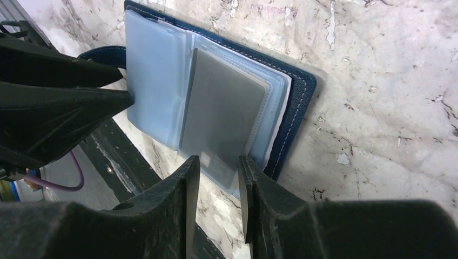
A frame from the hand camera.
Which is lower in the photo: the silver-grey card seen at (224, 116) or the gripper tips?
The gripper tips

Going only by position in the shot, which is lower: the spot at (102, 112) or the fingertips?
The fingertips

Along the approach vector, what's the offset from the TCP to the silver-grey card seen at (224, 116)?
2 centimetres

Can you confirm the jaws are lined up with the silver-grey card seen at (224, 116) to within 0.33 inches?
No

